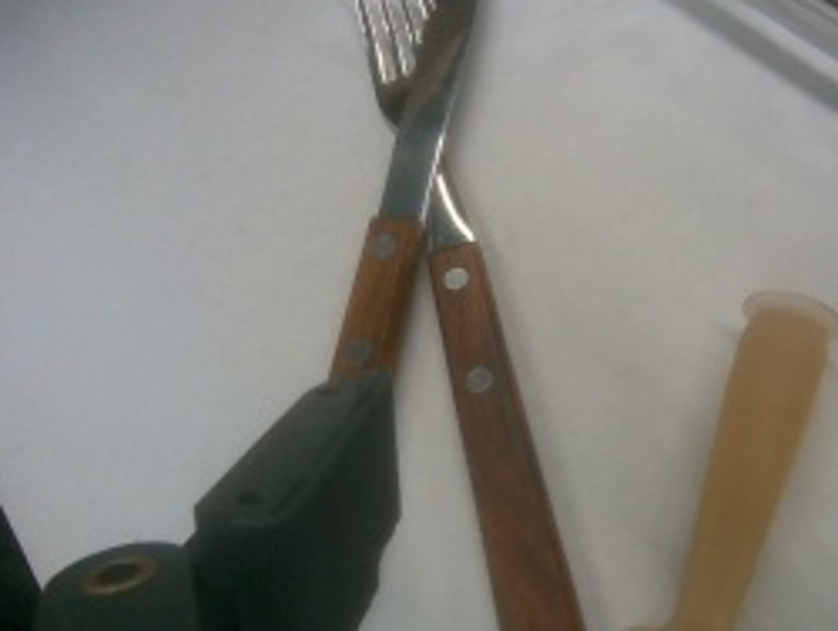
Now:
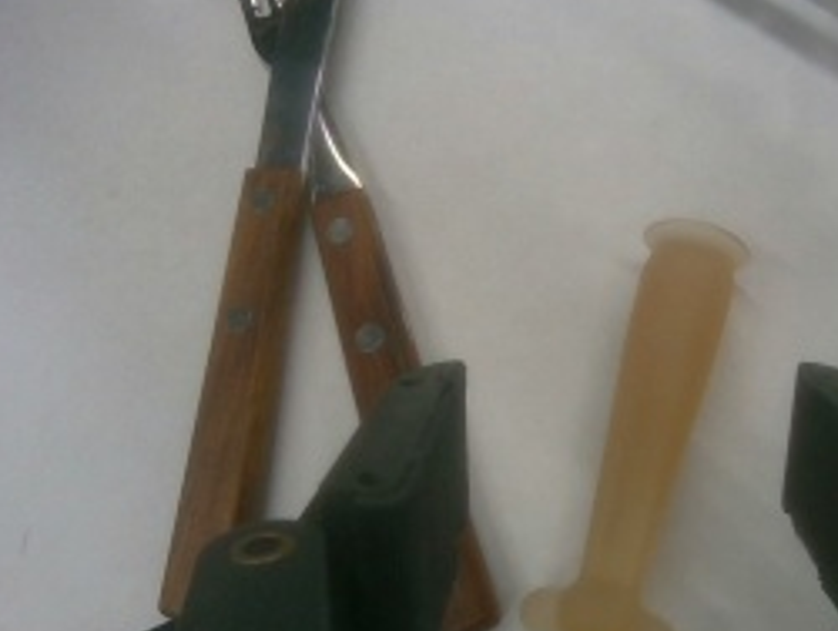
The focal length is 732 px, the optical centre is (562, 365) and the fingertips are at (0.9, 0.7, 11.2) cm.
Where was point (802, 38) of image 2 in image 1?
out of view
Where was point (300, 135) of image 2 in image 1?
[420, 190]
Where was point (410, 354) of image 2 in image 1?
[515, 398]
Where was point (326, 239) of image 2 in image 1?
[442, 286]
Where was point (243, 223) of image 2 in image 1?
[365, 264]
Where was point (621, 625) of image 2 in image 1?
out of view
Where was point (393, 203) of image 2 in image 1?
[503, 258]
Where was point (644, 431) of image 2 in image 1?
[739, 486]
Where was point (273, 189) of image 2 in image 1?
[394, 237]
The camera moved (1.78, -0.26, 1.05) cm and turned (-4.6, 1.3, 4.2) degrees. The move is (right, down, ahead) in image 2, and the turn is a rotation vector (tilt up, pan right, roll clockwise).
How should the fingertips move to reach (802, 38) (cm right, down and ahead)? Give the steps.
In image 1: out of view, so can't triangulate
Depth ≈ 16.4 cm
Right of the camera = (x - centre x) · depth / focal length = (802 - 562) · 16.4 / 732 = 5.4 cm
Down from the camera = (y - centre y) · depth / focal length = (38 - 365) · 16.4 / 732 = -7.3 cm
Offset = (right, down, depth) - fingertips = (5.4, -7.3, 16.4) - (0.9, 0.7, 11.2) = (4.5, -8.0, 5.2) cm
Would closing now pinch that exact spot? no
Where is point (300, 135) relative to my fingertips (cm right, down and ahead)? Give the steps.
In image 1: (420, 190)
Lens distortion: small
Corrected for the turn = (420, 190) rotated by (4.6, -1.3, -4.2) degrees = (384, 137)
Disparity in x = 384 - 300 = 84 px
Pixels from centre = 384 - 562 = -178 px
Depth = (focal length · move right - pixels from centre · move ahead) / disparity = (732 · 1.78 - (-178) · 1.05) / 84 = (1302.96 - (-186.9)) / 84 = 1489.86 / 84 = 17.7 cm
Right of the camera = (x - centre x) · depth / focal length = (300 - 562) · 17.7 / 732 = -6.3 cm
Down from the camera = (y - centre y) · depth / focal length = (135 - 365) · 17.7 / 732 = -5.6 cm
Offset = (right, down, depth) - fingertips = (-6.3, -5.6, 17.7) - (0.9, 0.7, 11.2) = (-7.2, -6.3, 6.5) cm
Would closing now pinch that exact spot? no
